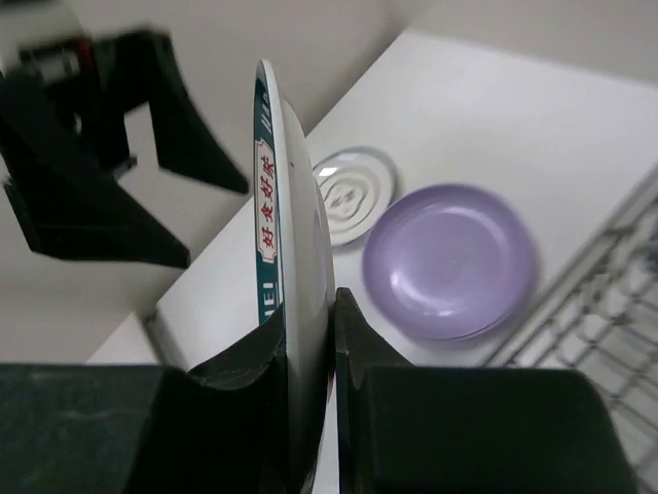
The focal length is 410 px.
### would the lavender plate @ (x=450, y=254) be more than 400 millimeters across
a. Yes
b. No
b

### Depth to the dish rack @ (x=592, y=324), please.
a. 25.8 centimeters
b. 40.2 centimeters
b

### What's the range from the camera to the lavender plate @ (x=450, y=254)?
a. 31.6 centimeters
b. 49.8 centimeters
b

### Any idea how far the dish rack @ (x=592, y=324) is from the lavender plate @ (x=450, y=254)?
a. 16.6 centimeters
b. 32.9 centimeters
a

